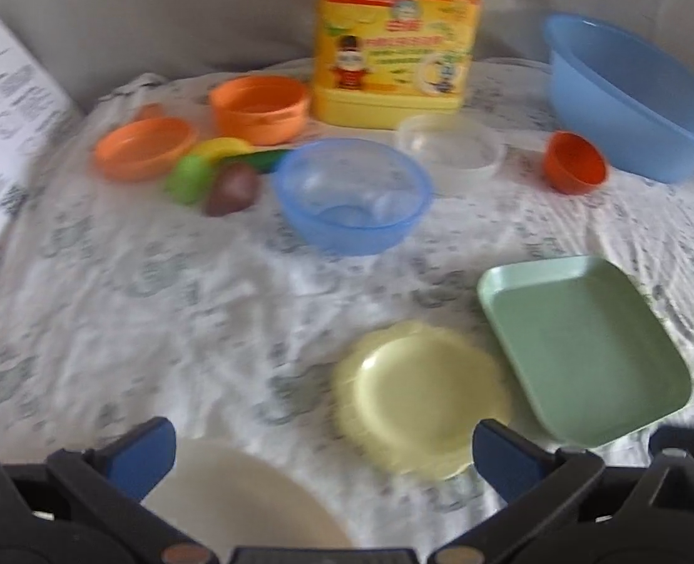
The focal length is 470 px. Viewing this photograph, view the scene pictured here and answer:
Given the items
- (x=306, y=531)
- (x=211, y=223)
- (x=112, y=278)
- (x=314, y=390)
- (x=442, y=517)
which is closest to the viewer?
(x=306, y=531)

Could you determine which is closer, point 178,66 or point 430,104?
point 430,104

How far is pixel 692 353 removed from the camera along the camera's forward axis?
28.5 cm

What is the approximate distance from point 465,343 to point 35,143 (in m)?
0.505

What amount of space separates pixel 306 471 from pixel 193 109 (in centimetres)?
38.4

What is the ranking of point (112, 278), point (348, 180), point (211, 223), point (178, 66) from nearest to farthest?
point (112, 278), point (211, 223), point (348, 180), point (178, 66)

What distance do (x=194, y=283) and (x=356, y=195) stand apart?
14.5cm

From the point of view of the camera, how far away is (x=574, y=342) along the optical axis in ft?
0.938

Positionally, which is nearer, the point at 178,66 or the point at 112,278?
the point at 112,278

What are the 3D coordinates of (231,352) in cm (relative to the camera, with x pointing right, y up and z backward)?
(-6.8, -4.1, -26.4)

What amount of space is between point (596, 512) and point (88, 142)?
49.7 centimetres

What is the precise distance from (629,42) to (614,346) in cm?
47.7

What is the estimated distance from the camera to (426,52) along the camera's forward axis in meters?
0.389

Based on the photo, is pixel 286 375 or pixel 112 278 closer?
pixel 286 375

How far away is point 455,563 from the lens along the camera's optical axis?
58 millimetres

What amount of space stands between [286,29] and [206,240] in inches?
13.08

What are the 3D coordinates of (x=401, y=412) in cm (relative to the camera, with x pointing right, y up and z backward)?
(3.0, -7.0, -24.3)

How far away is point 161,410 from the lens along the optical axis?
23.4 cm

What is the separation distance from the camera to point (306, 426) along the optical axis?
0.237 meters

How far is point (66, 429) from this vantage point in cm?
22.2

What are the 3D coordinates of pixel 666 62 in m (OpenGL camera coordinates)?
(0.448, 0.311, -0.481)

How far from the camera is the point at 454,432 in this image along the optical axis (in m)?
0.235

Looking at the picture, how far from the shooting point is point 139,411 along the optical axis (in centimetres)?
23.2
